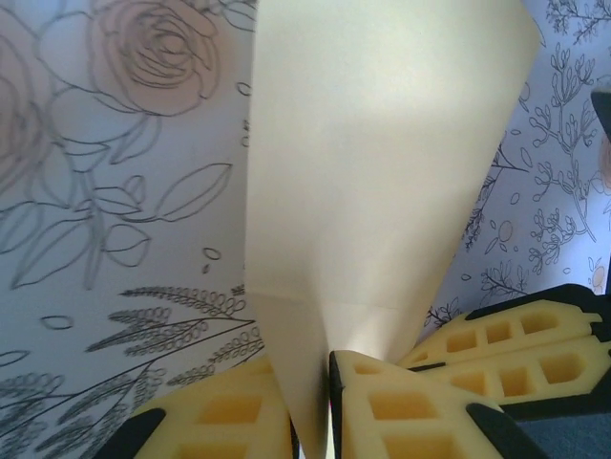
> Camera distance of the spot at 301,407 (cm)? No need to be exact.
8 centimeters
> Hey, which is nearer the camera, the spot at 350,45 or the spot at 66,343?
The spot at 66,343
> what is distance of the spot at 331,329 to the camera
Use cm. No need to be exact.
11 centimeters
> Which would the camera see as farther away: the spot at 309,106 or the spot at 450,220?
The spot at 450,220
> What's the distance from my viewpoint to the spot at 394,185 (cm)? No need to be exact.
12 centimeters
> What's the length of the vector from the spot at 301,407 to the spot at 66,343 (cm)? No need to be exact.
5 centimeters
